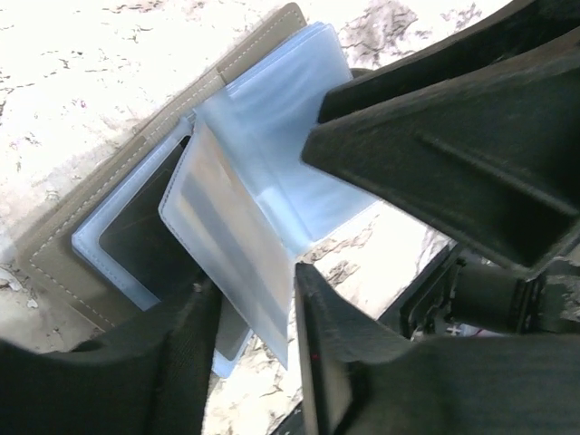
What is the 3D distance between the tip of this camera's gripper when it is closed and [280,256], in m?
0.044

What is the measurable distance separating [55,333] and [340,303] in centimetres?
9.8

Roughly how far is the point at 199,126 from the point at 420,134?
8.2 cm

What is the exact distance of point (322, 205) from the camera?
0.665 ft

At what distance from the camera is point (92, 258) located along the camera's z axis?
12.4 cm

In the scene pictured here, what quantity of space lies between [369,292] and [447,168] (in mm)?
181

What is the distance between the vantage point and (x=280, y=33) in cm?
19.0

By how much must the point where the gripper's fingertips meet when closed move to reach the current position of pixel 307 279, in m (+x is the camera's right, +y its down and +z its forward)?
(0.017, -0.001, -0.026)

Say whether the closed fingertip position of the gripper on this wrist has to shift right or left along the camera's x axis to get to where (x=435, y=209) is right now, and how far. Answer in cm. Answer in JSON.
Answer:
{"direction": "right", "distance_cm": 5.9}

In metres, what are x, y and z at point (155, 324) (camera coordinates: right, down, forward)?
(-0.030, 0.024, 0.085)

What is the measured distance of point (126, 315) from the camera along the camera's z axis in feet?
0.484

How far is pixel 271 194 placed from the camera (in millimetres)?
186

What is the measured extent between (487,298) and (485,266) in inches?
1.38

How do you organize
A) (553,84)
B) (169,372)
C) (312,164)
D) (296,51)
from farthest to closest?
(296,51)
(312,164)
(553,84)
(169,372)

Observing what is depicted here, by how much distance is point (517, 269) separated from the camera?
120 mm

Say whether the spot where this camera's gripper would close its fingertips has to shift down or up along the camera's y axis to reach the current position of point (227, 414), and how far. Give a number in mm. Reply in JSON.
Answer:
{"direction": "down", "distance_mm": 79}

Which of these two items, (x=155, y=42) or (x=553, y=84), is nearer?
(x=553, y=84)

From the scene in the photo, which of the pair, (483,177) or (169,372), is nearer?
(169,372)

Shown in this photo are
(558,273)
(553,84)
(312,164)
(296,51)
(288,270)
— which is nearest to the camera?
(553,84)

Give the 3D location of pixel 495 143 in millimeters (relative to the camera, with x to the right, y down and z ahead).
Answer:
(60, -21, 116)

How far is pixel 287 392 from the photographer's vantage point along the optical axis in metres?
0.232

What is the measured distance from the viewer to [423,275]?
0.362 m

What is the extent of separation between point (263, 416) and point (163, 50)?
0.191 meters

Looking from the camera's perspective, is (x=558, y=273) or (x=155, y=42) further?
(x=558, y=273)

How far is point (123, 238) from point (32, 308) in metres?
0.036

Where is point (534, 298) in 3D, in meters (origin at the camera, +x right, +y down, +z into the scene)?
(0.205, 0.068, 0.333)

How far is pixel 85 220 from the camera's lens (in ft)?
0.413
